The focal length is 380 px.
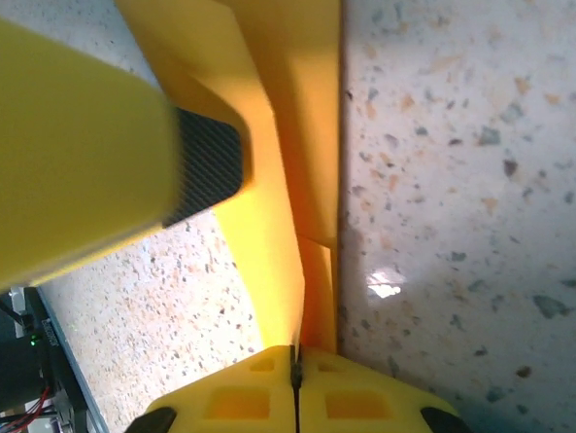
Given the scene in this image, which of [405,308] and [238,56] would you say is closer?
[405,308]

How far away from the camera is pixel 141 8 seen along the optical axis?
12.4 centimetres

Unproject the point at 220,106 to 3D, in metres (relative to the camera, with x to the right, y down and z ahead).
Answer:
(-0.018, -0.029, 0.103)

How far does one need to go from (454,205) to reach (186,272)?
105 millimetres

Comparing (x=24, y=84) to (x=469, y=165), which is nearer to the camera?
(x=24, y=84)

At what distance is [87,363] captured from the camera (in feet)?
0.932

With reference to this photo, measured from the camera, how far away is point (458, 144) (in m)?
0.062

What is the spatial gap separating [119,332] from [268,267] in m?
0.154

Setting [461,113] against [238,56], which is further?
[238,56]

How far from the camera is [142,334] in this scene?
0.186 metres

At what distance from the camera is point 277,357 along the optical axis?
0.082 meters

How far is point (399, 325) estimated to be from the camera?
7.5cm

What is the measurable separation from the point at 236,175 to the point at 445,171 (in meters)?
0.045

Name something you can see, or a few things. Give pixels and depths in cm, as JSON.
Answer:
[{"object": "plane", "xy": [285, 105], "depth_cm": 8.6}]

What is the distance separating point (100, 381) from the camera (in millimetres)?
263

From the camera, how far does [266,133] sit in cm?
9.0

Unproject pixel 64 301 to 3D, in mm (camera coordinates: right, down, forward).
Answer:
(-189, 72, 319)
